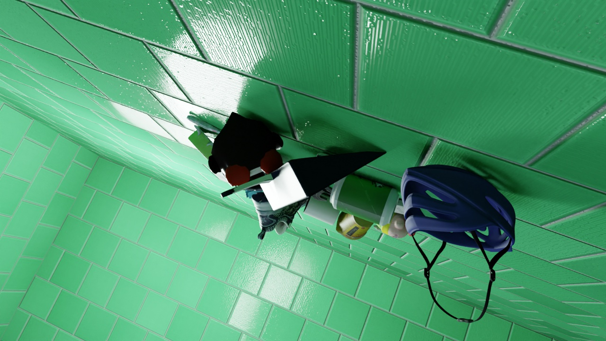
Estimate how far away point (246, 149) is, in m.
0.865
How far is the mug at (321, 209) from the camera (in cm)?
134.2
